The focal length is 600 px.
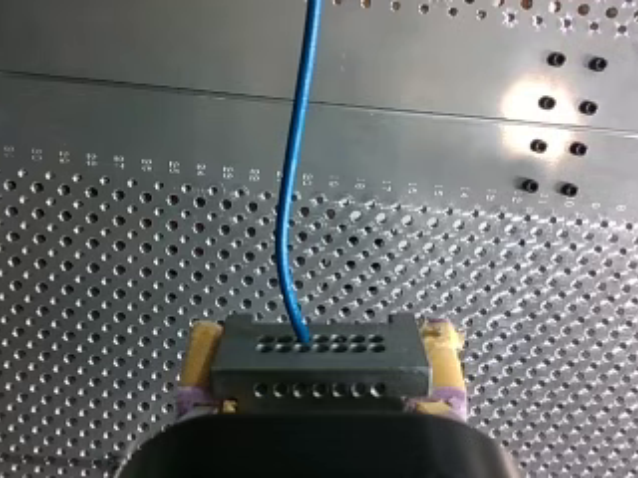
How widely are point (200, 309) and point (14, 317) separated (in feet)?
0.480

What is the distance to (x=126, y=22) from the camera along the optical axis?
419 millimetres

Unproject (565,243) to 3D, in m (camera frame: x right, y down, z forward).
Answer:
(0.191, 0.004, 0.468)

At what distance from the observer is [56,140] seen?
43.9 cm

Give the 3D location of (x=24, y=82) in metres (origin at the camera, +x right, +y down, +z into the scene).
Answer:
(-0.208, -0.110, 0.428)

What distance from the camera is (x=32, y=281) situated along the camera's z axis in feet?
1.533

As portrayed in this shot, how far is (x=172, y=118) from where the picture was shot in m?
0.437

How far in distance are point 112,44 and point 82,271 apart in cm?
17.1

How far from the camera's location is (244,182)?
45.0cm

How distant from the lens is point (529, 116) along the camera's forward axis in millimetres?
441

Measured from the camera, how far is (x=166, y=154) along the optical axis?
44.3 centimetres

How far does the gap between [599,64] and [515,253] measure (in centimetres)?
14.8

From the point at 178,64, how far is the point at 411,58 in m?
0.164

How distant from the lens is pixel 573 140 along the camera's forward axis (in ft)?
1.465

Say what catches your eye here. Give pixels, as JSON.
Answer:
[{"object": "blue cable", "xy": [288, 180]}, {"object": "grey connector block", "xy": [319, 365]}]
